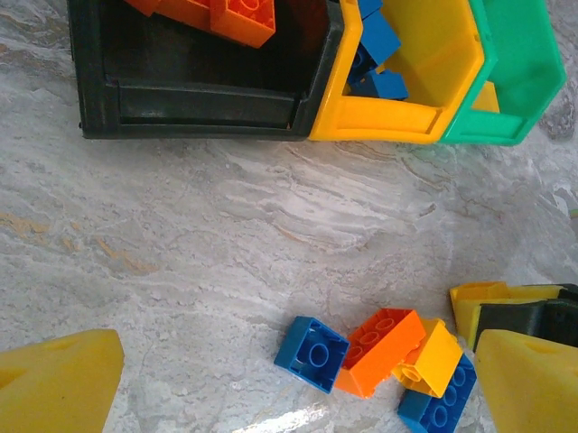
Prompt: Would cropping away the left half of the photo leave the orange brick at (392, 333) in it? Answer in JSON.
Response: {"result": "yes"}

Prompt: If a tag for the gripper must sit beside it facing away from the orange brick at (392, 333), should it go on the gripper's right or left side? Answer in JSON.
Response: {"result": "left"}

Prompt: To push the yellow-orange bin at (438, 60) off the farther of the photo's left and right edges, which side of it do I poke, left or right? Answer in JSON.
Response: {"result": "right"}

